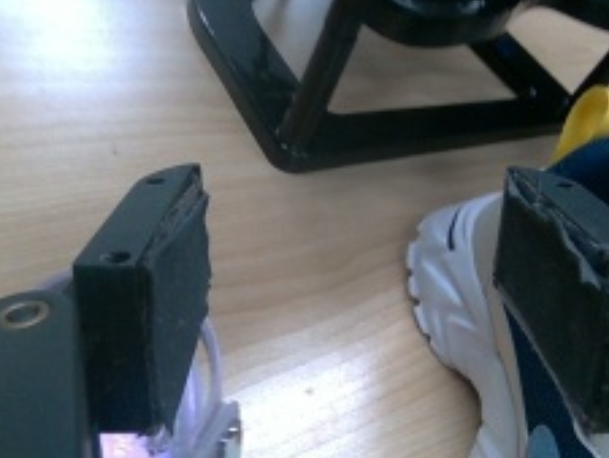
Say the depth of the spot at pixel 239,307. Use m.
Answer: 0.239 metres
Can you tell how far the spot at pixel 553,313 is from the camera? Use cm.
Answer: 9.1 centimetres
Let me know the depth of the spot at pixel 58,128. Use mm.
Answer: 267 millimetres
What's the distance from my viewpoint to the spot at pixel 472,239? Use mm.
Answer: 246 millimetres
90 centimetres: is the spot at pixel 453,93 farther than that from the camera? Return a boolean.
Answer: false
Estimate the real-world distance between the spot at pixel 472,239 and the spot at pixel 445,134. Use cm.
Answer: 12.1 centimetres
